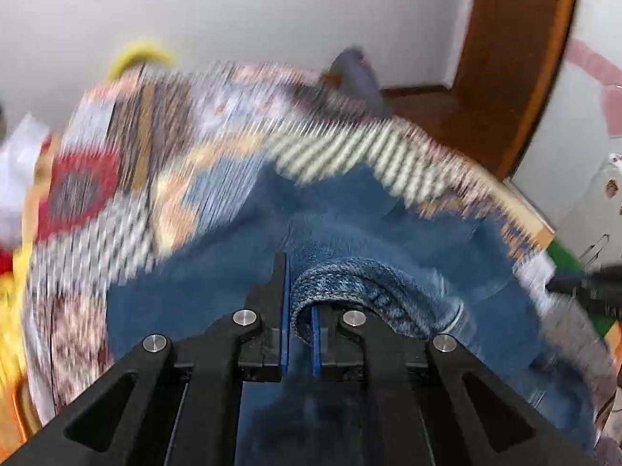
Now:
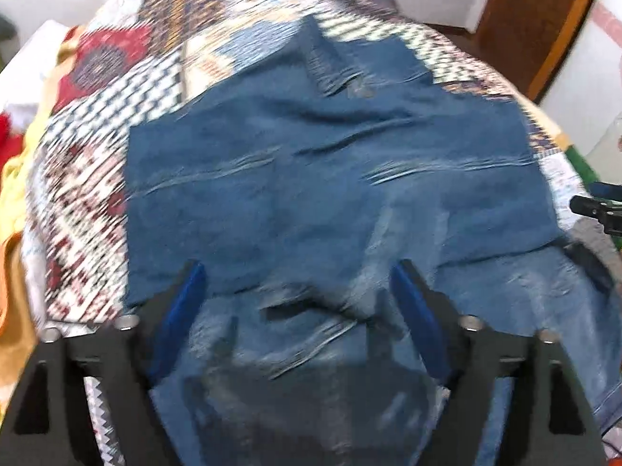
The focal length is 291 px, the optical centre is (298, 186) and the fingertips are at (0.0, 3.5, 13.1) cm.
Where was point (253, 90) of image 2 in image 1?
[216, 259]
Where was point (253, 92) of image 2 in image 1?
[216, 262]
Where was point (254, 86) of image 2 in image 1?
[217, 255]
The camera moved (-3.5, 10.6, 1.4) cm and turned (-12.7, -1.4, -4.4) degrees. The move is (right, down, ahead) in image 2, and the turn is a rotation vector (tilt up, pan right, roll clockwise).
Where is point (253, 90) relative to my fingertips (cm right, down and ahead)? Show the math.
Match in image 1: (216, 259)
Lens distortion: too large to triangulate
Estimated depth: about 29.3 cm
Right of the camera: about -4.7 cm
Down from the camera: about -10.2 cm
From the fingertips = (right, down, depth) - fingertips = (-4.7, -10.2, 29.3) - (0.0, 3.5, 13.1) = (-4.7, -13.7, 16.2) cm
If I closed now, would that point be between the fingertips? no
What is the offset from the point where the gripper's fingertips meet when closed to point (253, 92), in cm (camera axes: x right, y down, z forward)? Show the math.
Match in image 1: (216, 262)
Lens distortion: too large to triangulate
Estimated depth: about 29.2 cm
Right of the camera: about -4.7 cm
Down from the camera: about -9.9 cm
From the fingertips = (right, down, depth) - fingertips = (-4.7, -9.9, 29.2) - (0.0, 3.5, 13.1) = (-4.7, -13.4, 16.1) cm
If I closed now, would that point be between the fingertips? no
